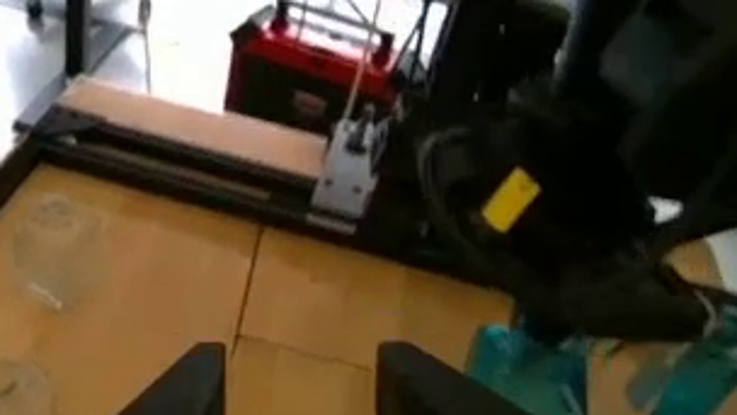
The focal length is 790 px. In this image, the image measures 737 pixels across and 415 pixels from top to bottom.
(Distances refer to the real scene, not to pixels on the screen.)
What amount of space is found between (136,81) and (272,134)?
1731 mm

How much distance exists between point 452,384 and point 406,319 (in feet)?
2.068

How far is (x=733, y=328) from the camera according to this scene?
2.182 ft

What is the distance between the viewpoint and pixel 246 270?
2.335 ft

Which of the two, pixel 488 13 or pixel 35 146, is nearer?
pixel 488 13

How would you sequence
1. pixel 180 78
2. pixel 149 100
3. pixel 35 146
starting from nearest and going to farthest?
pixel 35 146 < pixel 149 100 < pixel 180 78

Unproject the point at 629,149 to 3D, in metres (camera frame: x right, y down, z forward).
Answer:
(0.094, -0.021, 0.315)

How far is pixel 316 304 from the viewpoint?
0.702 metres

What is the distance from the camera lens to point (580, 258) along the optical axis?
1.258 ft

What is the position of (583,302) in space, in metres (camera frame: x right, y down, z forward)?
(0.090, 0.041, 0.358)

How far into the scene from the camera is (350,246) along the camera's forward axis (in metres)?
0.774

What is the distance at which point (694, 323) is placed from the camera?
37.0cm

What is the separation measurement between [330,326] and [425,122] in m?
0.192

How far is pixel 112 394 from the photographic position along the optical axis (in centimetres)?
56.9

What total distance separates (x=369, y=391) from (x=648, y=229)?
0.849ft

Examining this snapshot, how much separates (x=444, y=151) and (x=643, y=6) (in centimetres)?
10.7

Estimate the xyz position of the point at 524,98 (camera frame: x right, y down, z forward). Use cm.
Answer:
(7.4, -5.3, 40.9)

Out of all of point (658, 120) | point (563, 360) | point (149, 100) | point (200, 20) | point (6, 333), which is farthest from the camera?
point (200, 20)

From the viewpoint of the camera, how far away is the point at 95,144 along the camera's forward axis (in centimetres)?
78.4

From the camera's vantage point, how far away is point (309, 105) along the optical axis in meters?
2.193

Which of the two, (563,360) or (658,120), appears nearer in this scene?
(658,120)

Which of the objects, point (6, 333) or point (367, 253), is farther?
point (367, 253)

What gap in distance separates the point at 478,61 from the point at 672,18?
0.336 metres
